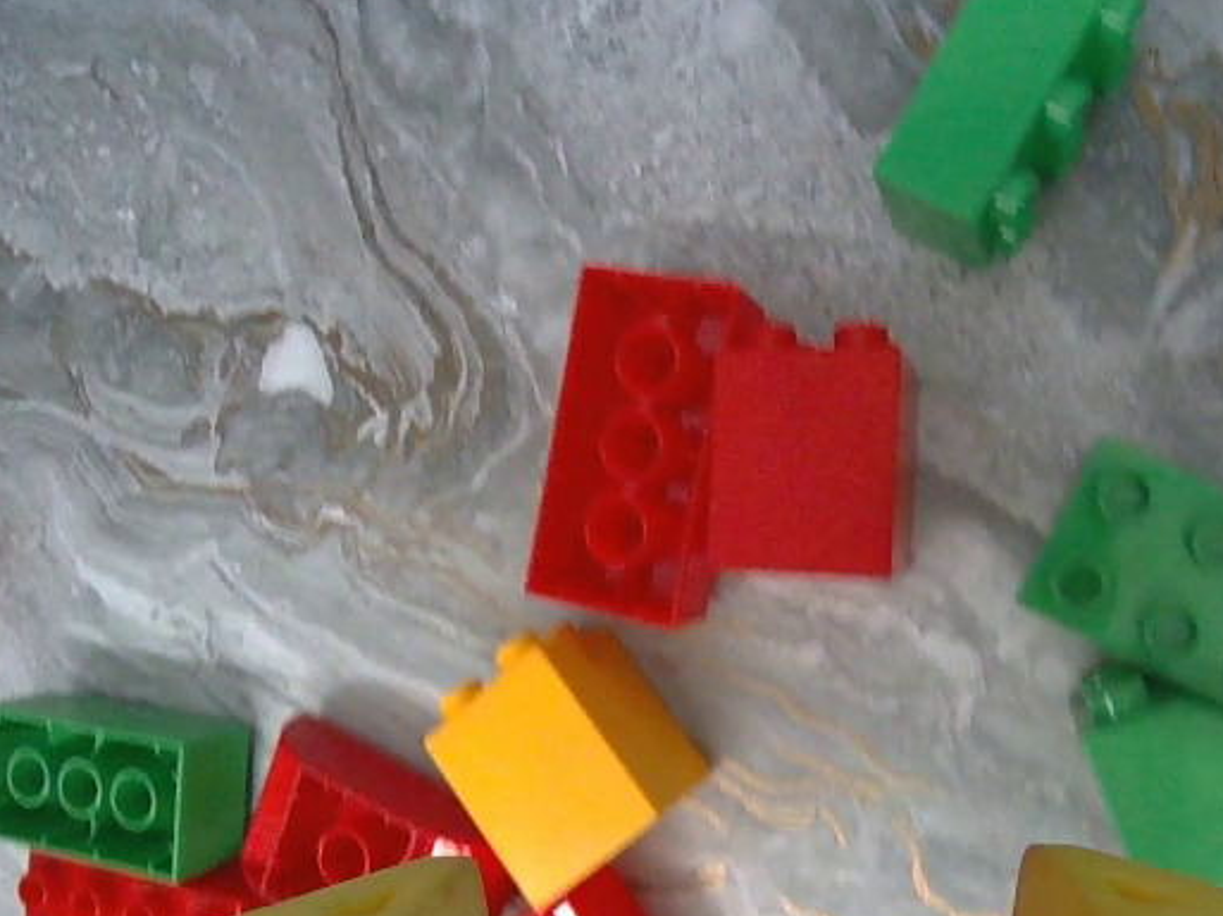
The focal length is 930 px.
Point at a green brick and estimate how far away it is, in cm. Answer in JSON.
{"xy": [137, 788], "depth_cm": 21.5}
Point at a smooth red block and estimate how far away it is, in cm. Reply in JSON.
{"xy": [816, 425], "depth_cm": 15.4}
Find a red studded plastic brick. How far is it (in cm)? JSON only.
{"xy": [621, 545], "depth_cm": 17.6}
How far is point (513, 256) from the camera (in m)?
0.204
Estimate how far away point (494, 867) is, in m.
0.193
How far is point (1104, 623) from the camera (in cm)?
15.4
